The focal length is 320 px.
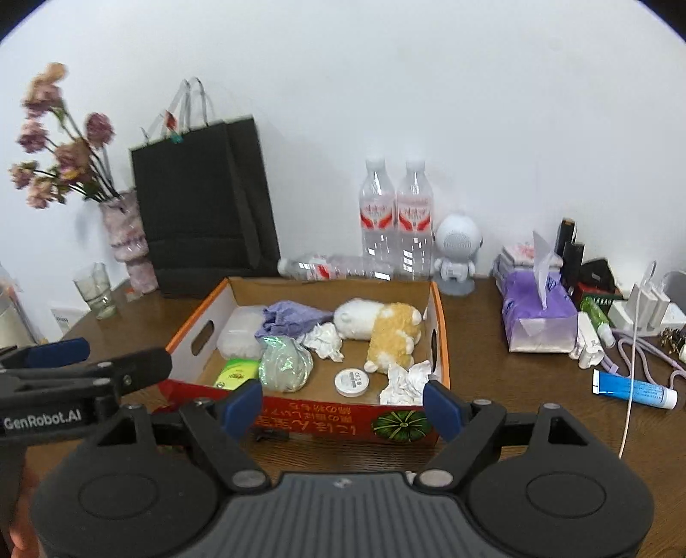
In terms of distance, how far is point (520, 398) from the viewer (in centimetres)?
33.4

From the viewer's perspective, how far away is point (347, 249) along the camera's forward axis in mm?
614

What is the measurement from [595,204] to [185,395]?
733 millimetres

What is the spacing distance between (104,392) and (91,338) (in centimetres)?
57.3

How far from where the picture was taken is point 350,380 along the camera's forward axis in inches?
14.76

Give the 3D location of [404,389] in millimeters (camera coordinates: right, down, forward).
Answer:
(65, 84, 327)

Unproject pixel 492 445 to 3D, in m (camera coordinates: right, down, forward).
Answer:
(0.040, 0.037, 0.074)

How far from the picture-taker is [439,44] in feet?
1.191

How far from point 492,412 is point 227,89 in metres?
0.635

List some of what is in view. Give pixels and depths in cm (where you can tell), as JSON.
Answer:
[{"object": "crumpled tissue", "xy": [405, 383], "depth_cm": 32.8}, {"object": "blue-and-white tube", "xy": [639, 391]}]

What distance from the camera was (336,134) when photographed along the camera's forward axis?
1.609 ft

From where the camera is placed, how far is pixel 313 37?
389 mm

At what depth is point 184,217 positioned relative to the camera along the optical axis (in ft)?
1.663

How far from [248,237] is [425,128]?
13.75 inches

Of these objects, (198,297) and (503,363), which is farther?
(198,297)

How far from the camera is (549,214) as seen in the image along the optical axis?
1.589ft

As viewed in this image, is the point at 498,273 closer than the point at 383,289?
No

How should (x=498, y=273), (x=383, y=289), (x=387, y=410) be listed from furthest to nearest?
(x=498, y=273) → (x=383, y=289) → (x=387, y=410)
